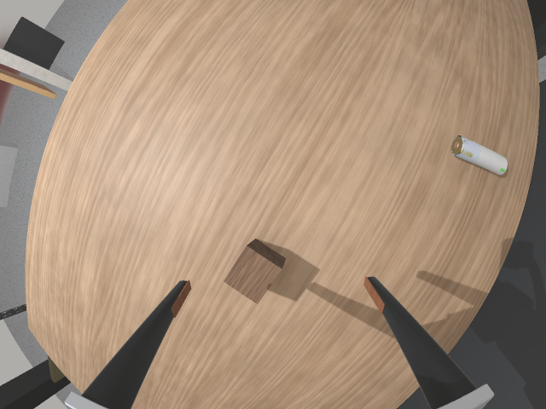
Length of the straight line joining pixel 271,169 and the block at 255,270 in cm?
=> 8.9
Which is closer to where the photo was taken from, pixel 442,219 or pixel 71,92?
=> pixel 442,219
The battery at 479,155 is how far from the camera in cm?
=> 15.8
What distance is the block at 255,270 from the camera at in cm?
=> 17.3
depth check: pixel 150,84 vs pixel 462,133, which is farther
=> pixel 150,84
In this picture, how far from the camera is pixel 271,169 in cm?
=> 20.5
